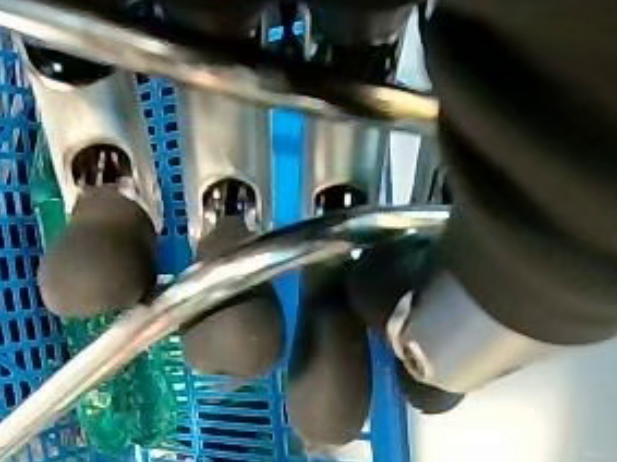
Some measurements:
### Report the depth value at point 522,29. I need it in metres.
0.061 m

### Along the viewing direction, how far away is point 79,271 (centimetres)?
11.0 cm

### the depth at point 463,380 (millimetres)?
108 mm

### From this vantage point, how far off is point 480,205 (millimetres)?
77 mm

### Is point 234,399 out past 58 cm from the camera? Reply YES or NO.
NO

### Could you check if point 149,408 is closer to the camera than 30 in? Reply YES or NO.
YES

